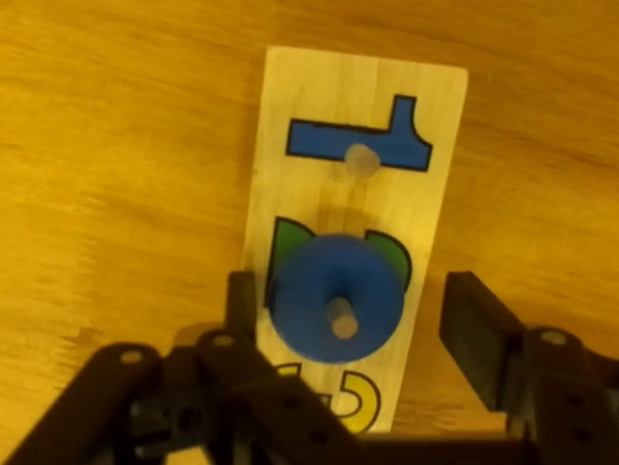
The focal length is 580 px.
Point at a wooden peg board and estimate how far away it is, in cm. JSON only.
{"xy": [338, 97], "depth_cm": 15.4}
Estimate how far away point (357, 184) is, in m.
0.163
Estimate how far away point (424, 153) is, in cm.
16.1
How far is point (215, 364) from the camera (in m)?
0.114
